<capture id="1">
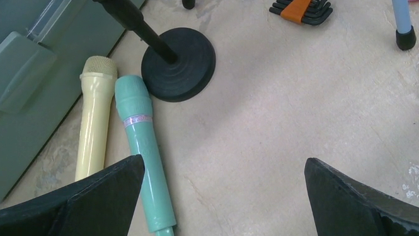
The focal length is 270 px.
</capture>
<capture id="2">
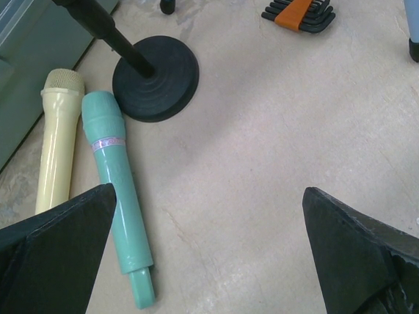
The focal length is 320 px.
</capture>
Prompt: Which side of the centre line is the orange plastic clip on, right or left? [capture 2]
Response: Right.

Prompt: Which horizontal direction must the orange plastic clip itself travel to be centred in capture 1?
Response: Left.

